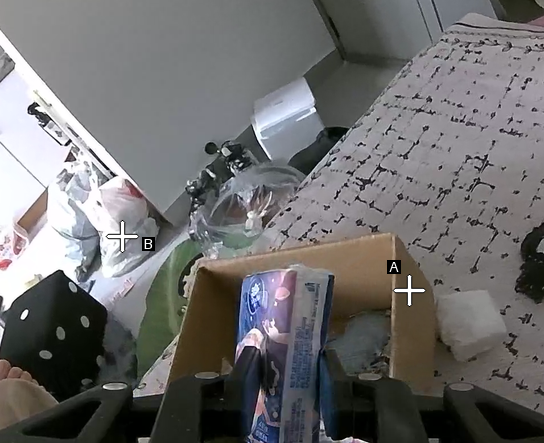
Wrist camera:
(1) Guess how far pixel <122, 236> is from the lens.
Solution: 51.0 inches
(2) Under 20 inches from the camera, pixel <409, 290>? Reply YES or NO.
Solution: YES
